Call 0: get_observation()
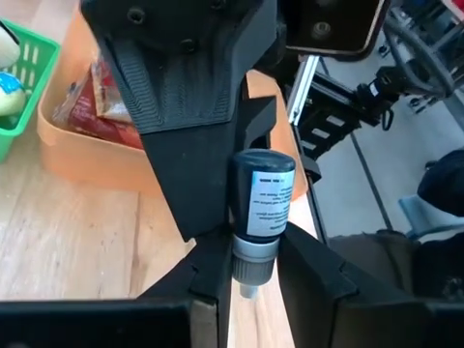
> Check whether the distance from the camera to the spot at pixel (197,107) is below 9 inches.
yes
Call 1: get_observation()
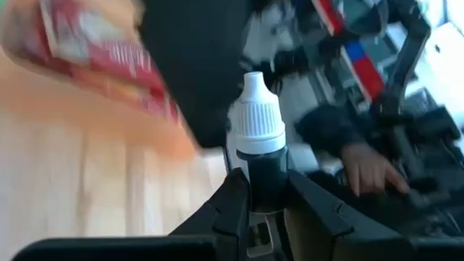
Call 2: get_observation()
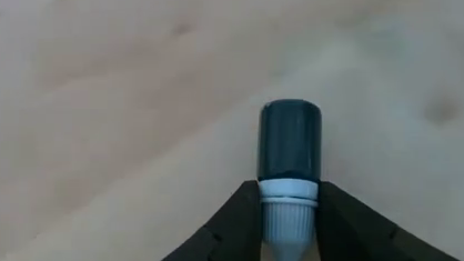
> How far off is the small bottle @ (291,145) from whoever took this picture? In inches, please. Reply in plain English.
Roughly 4 inches.
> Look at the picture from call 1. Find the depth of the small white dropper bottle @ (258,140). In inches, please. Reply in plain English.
Estimated at 4 inches.
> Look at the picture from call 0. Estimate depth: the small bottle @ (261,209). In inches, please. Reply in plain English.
4 inches from the camera.
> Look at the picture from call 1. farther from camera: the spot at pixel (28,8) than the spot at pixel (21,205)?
yes
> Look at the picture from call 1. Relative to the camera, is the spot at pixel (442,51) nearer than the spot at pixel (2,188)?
no
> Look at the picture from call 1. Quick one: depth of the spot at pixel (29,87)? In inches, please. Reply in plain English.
Approximately 8 inches.
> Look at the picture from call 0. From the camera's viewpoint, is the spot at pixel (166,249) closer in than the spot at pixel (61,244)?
no
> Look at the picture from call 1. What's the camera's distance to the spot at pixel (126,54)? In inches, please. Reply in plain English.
I'd say 12 inches.
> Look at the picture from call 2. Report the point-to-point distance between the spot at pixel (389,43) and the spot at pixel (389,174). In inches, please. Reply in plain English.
About 2 inches apart.
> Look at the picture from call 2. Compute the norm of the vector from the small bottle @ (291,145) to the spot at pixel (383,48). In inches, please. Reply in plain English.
2 inches
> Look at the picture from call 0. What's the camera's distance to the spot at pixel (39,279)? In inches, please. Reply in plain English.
Looks like 8 inches.
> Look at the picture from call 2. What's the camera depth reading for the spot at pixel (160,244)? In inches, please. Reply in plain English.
Maybe 4 inches.
